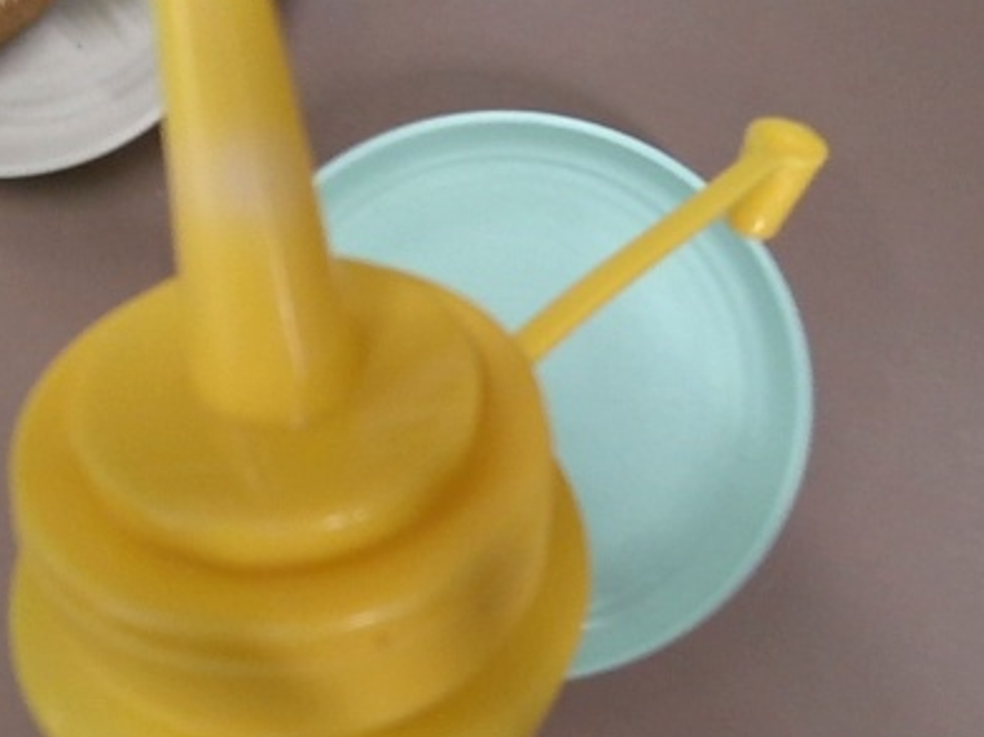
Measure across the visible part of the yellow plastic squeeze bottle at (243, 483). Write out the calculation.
Physical span ≈ 5.3 cm
Edges: (28, 401), (585, 614)
Span in the image = √((585 − 28)² + (614 − 401)²) = 596 px
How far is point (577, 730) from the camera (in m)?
0.398
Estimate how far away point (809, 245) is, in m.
0.315
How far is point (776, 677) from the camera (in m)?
0.380
